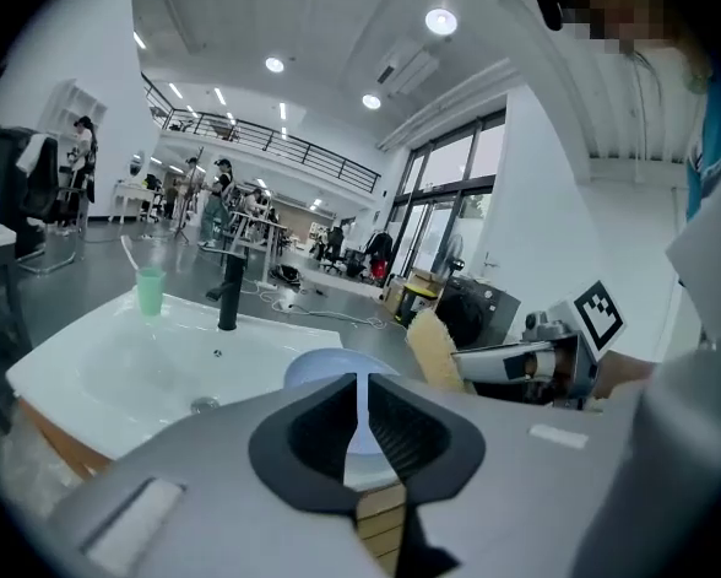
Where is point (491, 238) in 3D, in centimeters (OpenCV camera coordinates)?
(168.7, -64.9, 207.1)

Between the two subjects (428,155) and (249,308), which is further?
(428,155)

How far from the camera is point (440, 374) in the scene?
16.6 cm

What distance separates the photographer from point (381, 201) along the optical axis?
5.08 metres

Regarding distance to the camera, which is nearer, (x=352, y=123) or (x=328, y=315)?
(x=328, y=315)

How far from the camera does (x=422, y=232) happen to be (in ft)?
12.47

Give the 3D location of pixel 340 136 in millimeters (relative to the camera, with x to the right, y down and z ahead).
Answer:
(-581, -4389, 4448)

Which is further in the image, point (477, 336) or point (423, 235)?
point (423, 235)

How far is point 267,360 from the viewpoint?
14.09 inches

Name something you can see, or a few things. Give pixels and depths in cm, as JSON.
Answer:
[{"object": "plate", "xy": [323, 371], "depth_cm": 36.3}, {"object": "sponge", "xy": [432, 350], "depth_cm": 17.6}]

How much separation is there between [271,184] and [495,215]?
17.278 feet

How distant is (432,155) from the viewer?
3.89 m

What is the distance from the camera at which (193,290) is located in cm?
134.4

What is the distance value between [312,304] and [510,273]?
2.30 m

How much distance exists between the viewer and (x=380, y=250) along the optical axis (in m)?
4.36

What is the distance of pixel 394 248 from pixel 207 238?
3922 millimetres

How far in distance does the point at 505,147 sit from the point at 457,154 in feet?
4.71

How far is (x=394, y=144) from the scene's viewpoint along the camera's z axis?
4504mm
